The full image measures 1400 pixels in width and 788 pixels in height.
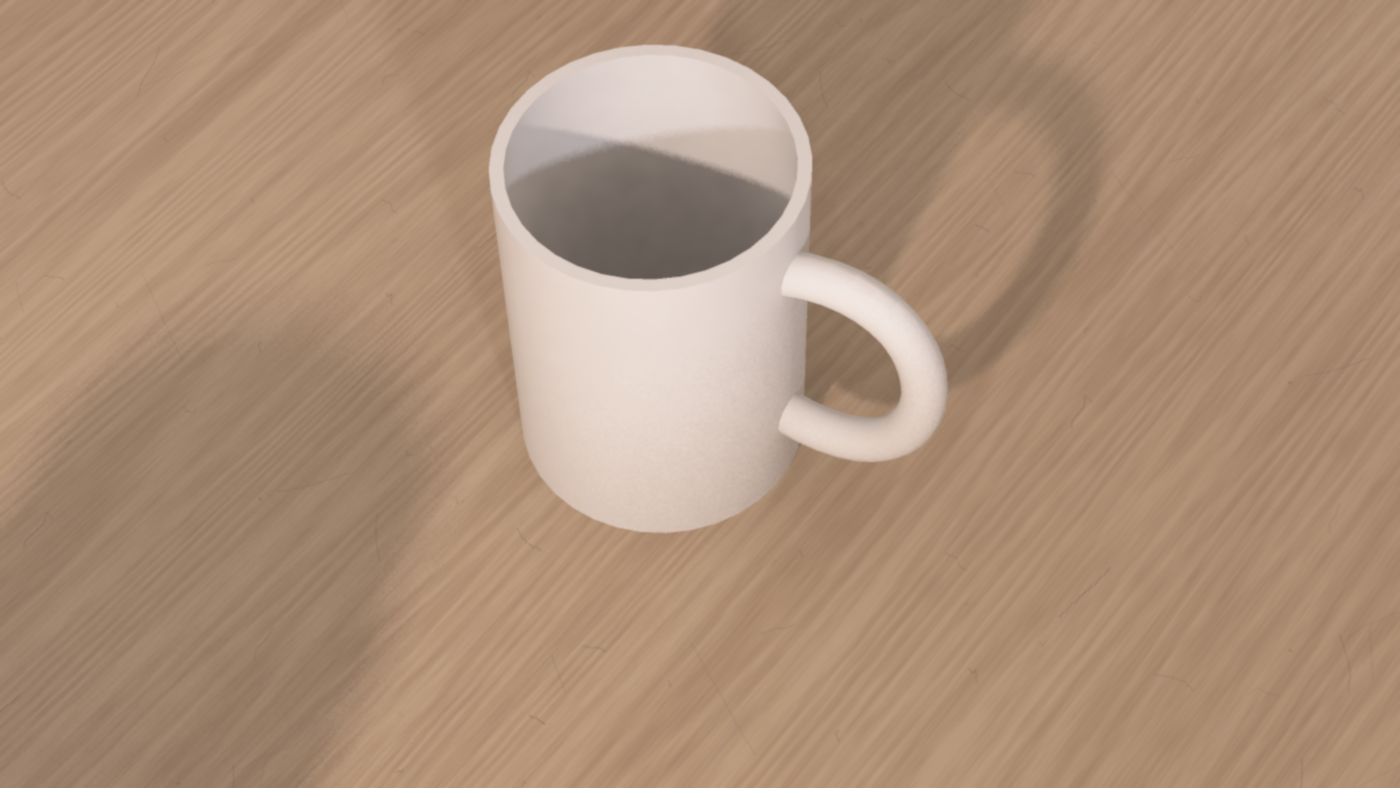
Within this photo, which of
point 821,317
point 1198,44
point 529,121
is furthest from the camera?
point 1198,44

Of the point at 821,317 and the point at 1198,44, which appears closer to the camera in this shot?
the point at 821,317

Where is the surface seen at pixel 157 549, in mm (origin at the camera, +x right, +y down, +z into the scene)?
(-125, 36, 560)

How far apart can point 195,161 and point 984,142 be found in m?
0.204

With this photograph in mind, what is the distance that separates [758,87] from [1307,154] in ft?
0.586

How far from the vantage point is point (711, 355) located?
508 mm

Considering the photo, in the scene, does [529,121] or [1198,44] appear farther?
[1198,44]

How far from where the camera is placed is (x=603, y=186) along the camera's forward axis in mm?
555

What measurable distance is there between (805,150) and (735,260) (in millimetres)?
33

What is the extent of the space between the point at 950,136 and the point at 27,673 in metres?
0.265

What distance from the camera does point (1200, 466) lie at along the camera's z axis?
0.569 m

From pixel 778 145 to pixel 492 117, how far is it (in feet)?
0.441

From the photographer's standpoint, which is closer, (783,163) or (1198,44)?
(783,163)

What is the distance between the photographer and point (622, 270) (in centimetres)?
58.2

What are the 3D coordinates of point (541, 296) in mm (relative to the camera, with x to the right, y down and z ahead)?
(-33, -20, 502)

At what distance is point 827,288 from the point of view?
19.76 inches

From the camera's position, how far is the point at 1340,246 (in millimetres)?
606

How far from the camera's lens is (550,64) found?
0.646 metres

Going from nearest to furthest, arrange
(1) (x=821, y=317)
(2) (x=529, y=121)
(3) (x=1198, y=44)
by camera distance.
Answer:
1. (2) (x=529, y=121)
2. (1) (x=821, y=317)
3. (3) (x=1198, y=44)

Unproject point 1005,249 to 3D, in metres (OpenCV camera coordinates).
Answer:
(0.076, -0.036, 0.607)

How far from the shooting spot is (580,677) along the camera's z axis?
539 millimetres

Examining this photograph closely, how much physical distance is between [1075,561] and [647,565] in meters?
0.098

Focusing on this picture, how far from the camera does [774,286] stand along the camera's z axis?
504 mm
